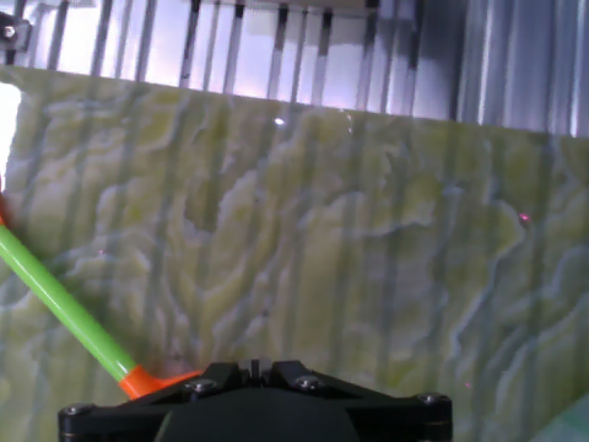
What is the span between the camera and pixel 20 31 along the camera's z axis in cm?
48.6

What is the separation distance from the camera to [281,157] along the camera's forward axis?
48.3 centimetres

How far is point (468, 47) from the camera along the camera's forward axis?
50.1 centimetres

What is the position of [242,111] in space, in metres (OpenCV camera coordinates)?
(-0.046, -0.097, 0.486)

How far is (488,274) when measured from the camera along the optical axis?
1.560 feet

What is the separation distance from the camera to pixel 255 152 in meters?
0.48

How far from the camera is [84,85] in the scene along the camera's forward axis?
48.5cm

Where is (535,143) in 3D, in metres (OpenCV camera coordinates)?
(0.207, -0.067, 0.491)

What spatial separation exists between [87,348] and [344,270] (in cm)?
21.8

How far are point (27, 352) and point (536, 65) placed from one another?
1.650ft

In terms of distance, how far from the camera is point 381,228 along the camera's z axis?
18.82 inches

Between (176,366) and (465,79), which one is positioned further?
(465,79)

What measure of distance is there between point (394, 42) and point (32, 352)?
41.2 cm

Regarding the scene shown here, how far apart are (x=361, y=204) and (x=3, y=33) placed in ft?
1.15

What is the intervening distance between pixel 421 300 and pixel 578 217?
0.494 feet

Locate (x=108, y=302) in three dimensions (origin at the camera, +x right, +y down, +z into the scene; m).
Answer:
(-0.158, 0.069, 0.464)

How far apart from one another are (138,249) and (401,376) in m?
0.24

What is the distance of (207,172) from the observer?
479 millimetres

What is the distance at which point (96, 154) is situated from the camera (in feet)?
1.57

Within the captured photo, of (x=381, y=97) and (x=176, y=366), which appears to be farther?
(x=381, y=97)

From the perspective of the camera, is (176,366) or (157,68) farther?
(157,68)
